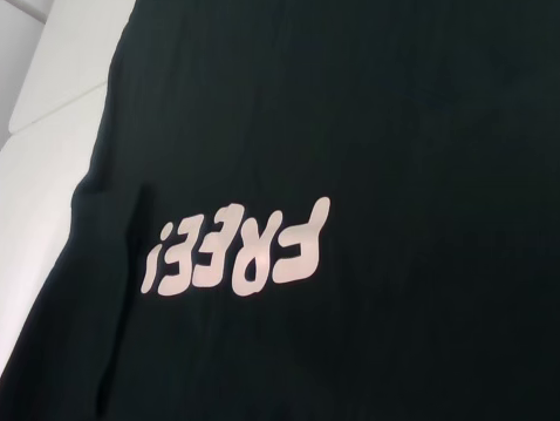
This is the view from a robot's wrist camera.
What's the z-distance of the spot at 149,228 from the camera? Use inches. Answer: Around 19.7 inches.
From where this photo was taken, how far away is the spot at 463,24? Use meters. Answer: Roughly 0.343 meters.
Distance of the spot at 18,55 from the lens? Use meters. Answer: Maybe 0.948 meters.
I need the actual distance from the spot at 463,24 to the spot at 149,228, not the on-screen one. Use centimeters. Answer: About 26.0 centimeters apart.
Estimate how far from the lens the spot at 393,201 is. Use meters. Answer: The depth is 0.330 meters.
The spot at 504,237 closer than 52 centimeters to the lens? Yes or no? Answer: yes
